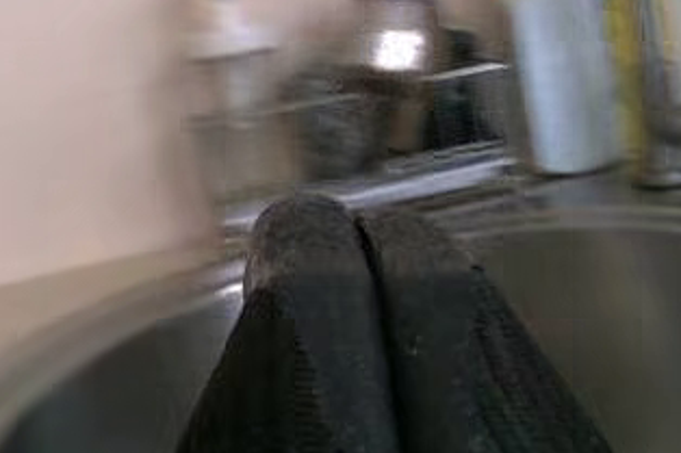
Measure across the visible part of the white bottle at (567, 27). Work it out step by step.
Physical size ≈ 5.8 cm
Opposite edges: (512, 37), (604, 21)
Apparent size = √((604 − 512)² + (37 − 21)²) = 93 px
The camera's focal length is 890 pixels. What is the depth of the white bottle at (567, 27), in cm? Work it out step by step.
Distance = focal length × physical size / apparent size = 890 × 5.8 / 93 = 55.5 cm
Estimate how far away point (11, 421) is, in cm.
38.2
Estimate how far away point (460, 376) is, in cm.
6.5
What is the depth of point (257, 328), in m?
0.07
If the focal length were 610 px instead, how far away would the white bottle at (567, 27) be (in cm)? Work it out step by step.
Distance = focal length × physical size / apparent size = 610 × 5.8 / 93 = 38.0 cm
